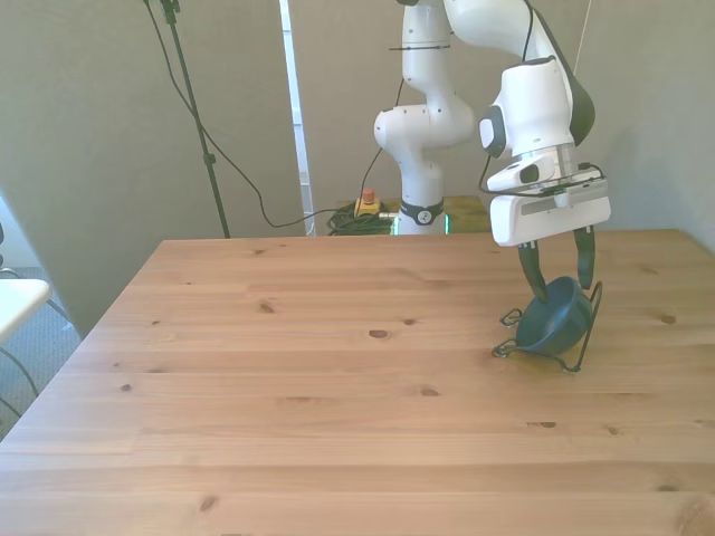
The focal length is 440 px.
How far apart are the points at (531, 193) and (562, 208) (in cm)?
6.6
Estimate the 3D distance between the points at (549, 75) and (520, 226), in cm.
20.7
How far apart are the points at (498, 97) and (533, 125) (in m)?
0.10
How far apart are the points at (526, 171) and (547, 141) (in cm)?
5.3
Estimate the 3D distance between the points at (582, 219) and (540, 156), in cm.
12.4
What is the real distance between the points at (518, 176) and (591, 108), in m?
0.21
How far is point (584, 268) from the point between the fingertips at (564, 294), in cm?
5.1
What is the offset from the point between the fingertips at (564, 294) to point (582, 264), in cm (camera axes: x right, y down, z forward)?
3.0, -4.6, 0.5
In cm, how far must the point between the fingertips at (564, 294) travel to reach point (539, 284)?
6.1
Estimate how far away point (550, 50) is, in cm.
72.3
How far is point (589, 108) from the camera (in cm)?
68.7
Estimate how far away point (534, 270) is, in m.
0.64
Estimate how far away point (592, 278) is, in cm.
67.8
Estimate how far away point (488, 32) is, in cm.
74.7
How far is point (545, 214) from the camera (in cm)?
63.6
